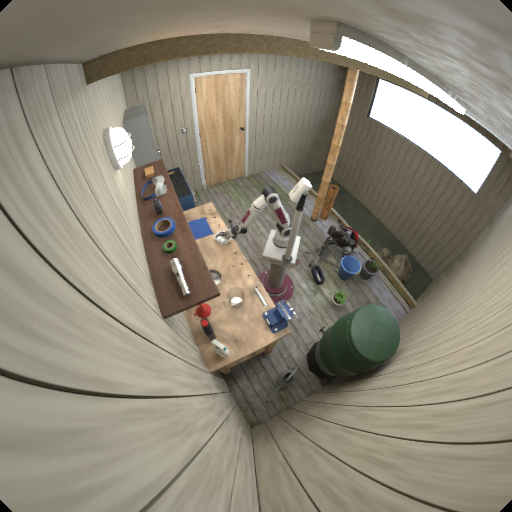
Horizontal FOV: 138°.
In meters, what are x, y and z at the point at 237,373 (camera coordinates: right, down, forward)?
(-0.191, 1.211, 1.964)

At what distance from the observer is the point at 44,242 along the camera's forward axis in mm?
172

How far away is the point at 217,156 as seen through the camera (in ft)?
10.890

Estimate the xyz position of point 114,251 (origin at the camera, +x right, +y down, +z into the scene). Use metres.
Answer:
(-0.362, -0.012, 0.463)

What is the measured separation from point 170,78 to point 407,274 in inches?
181.26

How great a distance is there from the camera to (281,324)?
141.0 centimetres

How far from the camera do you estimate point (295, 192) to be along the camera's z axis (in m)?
1.171

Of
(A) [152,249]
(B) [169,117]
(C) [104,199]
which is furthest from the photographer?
(B) [169,117]

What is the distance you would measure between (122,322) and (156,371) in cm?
14.4

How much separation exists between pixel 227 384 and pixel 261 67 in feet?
13.803

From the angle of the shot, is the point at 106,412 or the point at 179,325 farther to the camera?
the point at 179,325

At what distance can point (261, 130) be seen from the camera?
329.9 centimetres

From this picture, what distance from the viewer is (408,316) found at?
7.080 ft

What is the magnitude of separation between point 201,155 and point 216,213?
1.722m

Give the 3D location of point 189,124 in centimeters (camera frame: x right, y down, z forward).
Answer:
(-98.6, -195.0, 264.1)

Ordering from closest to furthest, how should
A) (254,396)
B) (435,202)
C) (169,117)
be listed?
(254,396) < (169,117) < (435,202)

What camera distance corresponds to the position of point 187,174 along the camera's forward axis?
130.06 inches

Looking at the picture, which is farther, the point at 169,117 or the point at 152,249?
the point at 169,117

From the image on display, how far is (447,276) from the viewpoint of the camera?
6.693 feet

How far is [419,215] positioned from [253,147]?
3253mm

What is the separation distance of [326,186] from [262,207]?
5.626 feet

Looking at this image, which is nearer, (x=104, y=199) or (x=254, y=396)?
(x=104, y=199)

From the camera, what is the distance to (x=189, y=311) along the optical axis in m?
1.450
